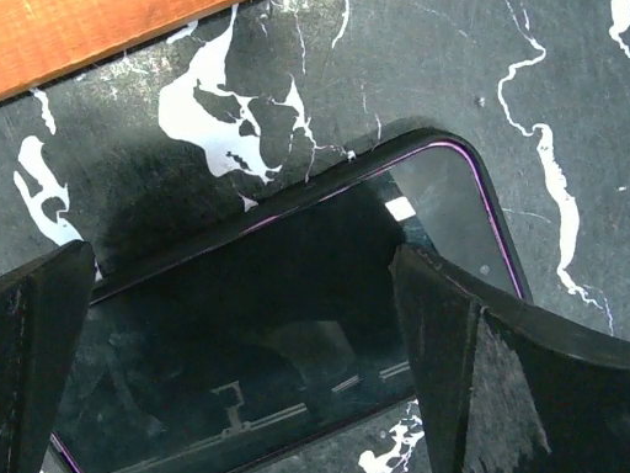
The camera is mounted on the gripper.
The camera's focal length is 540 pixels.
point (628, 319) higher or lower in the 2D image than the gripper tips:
Lower.
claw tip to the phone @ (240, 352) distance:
34 mm.
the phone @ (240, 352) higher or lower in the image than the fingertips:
Lower.
